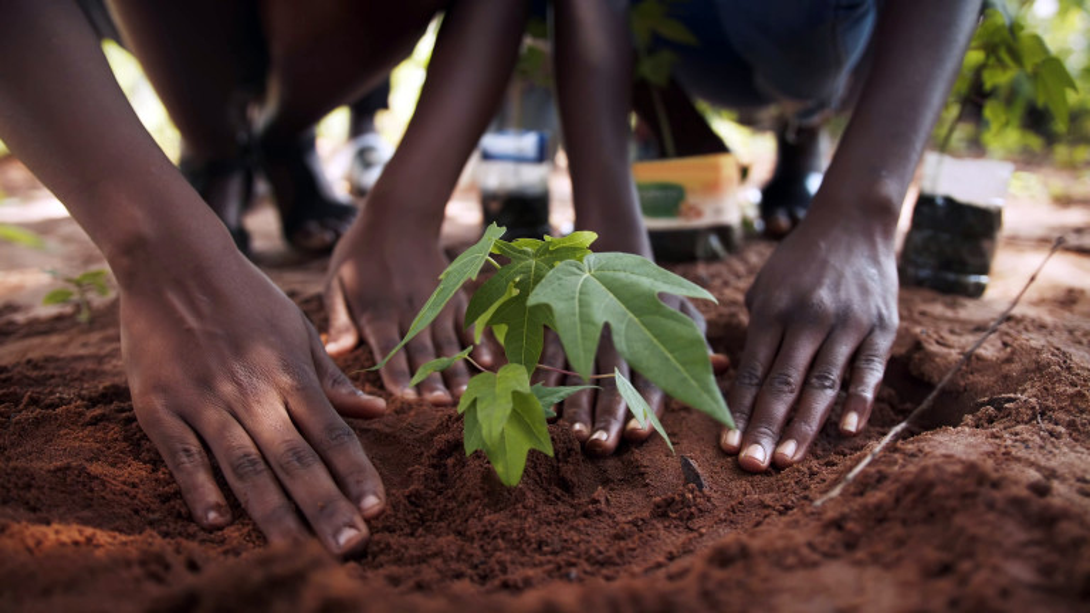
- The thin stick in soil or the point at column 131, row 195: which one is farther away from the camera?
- the point at column 131, row 195
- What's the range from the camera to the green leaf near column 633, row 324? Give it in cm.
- 53.0 centimeters
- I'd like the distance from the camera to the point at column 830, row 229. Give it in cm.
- 85.4 centimeters
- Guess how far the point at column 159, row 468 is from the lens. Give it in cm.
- 67.5 centimeters
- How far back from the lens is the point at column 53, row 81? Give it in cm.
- 71.9 centimeters
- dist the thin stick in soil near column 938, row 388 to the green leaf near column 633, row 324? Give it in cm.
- 23.6 centimeters
